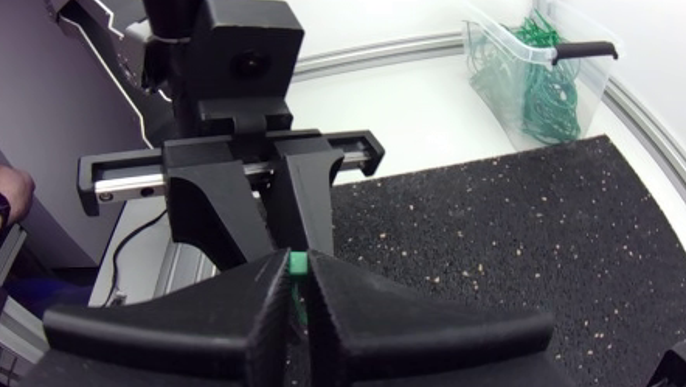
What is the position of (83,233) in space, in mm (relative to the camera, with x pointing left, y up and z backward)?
(1154, -209, -1268)

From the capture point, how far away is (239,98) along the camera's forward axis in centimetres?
15.9

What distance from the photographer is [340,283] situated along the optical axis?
2.80 inches

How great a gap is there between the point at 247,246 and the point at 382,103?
0.536m

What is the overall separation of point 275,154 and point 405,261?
25.8 centimetres

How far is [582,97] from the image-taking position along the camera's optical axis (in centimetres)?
41.1

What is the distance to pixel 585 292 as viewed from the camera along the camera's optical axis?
0.305 meters

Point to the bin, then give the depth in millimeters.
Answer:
(522, 17), 554 millimeters

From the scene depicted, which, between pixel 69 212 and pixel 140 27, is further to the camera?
pixel 69 212

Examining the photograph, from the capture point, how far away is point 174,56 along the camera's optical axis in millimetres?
193

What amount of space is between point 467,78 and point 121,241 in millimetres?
676

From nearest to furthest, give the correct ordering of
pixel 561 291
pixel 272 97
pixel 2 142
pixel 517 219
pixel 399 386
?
pixel 399 386
pixel 272 97
pixel 561 291
pixel 517 219
pixel 2 142

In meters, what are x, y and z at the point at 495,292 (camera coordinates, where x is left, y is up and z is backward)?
(-0.160, -0.104, -0.333)

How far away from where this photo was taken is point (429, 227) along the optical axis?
1.335 ft

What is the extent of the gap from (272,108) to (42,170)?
1.498 m

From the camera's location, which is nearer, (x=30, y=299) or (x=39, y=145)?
(x=30, y=299)

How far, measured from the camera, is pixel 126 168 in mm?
139

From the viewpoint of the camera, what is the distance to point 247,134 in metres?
0.155
